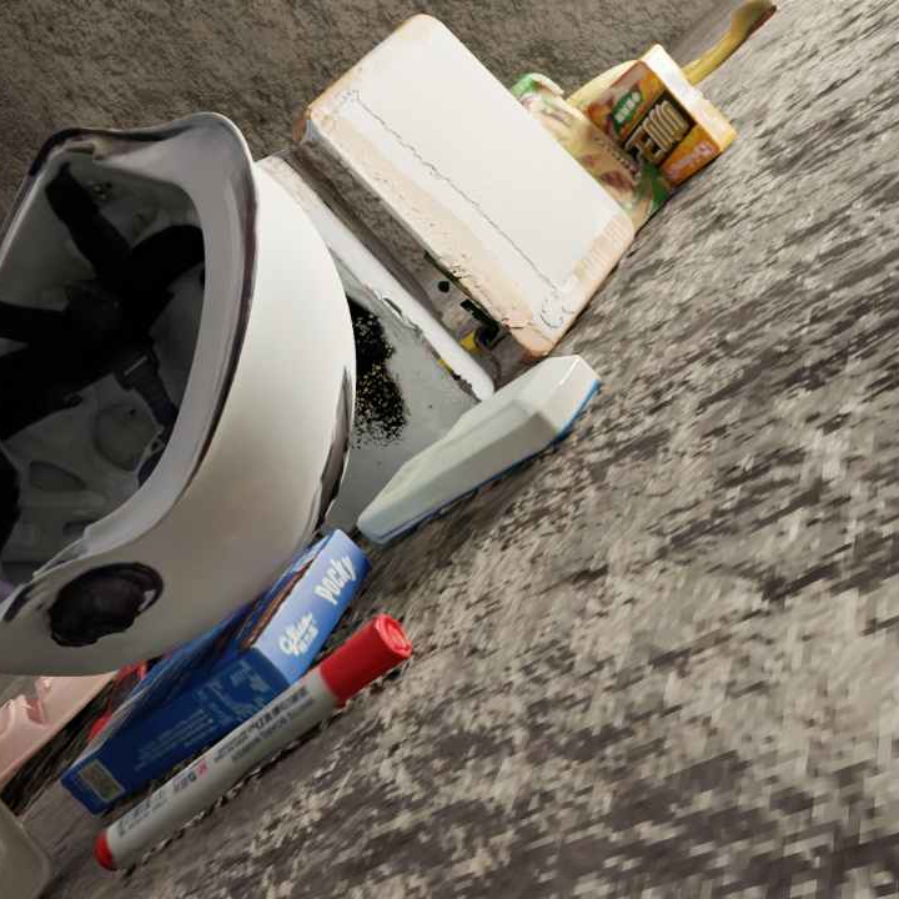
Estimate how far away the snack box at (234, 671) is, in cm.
50.5
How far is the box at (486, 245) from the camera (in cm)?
60.7
